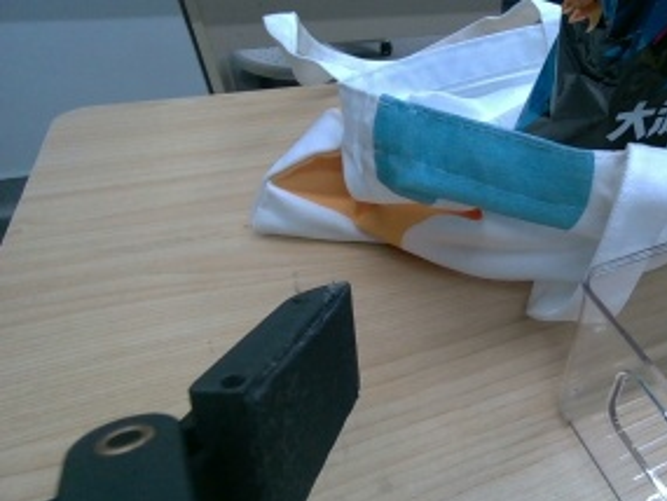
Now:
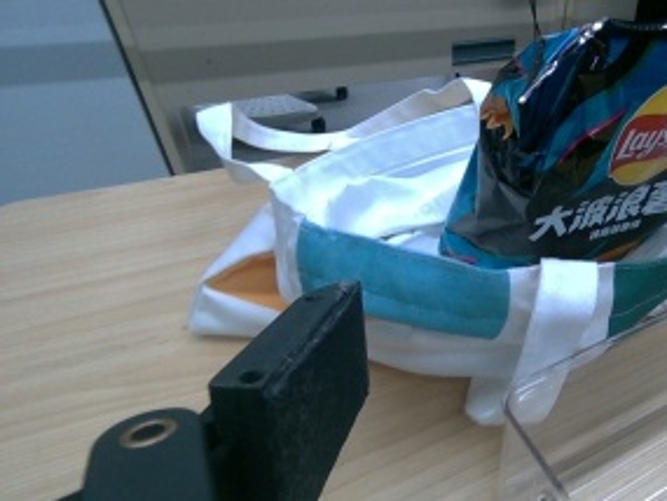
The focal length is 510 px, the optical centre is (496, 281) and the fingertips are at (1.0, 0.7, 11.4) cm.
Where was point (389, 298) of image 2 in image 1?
[467, 177]
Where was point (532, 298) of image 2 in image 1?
[616, 185]
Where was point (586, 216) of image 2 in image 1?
out of view
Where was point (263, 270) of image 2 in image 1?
[326, 173]
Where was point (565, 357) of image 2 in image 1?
[645, 247]
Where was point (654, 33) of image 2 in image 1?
out of view
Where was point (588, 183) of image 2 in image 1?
out of view
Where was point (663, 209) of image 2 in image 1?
out of view
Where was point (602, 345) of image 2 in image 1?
out of view
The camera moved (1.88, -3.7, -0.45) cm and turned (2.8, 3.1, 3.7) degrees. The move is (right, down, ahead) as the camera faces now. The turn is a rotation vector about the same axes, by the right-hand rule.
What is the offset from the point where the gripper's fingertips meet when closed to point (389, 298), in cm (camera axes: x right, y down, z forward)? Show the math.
Match in image 1: (467, 177)
Lens distortion: small
Corrected for the turn = (467, 177) rotated by (-2.8, -3.1, -3.7) degrees = (434, 205)
Parallax in y = 205 - 298 = -93 px
Pixels from centre = 205 - 281 = -76 px
Depth = (focal length * move down - pixels from centre * move ahead) / parallax = (510 * (-3.7) - (-76) * (-0.45)) / (-93) = (-1887 - 34.2) / (-93) = -1921.2 / (-93) = 20.7 cm
Right of the camera = (x - centre x) * depth / focal length = (389 - 496) * 20.7 / 510 = -4.3 cm
Down from the camera = (y - centre y) * depth / focal length = (298 - 281) * 20.7 / 510 = 0.7 cm
From the fingertips = (right, down, depth) - fingertips = (-4.3, 0.7, 20.7) - (1.0, 0.7, 11.4) = (-5.3, 0.0, 9.3) cm
Between the fingers? no
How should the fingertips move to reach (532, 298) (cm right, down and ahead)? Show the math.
Match in image 1: (616, 185)
Lens distortion: small
Corrected for the turn = (616, 185) rotated by (-2.8, -3.1, -3.7) degrees = (581, 205)
Parallax in y = 205 - 298 = -93 px
Pixels from centre = 205 - 281 = -76 px
Depth = (focal length * move down - pixels from centre * move ahead) / parallax = (510 * (-3.7) - (-76) * (-0.45)) / (-93) = (-1887 - 34.2) / (-93) = -1921.2 / (-93) = 20.7 cm
Right of the camera = (x - centre x) * depth / focal length = (532 - 496) * 20.7 / 510 = 1.5 cm
Down from the camera = (y - centre y) * depth / focal length = (298 - 281) * 20.7 / 510 = 0.7 cm
From the fingertips = (right, down, depth) - fingertips = (1.5, 0.7, 20.7) - (1.0, 0.7, 11.4) = (0.5, 0.0, 9.3) cm
Between the fingers? no
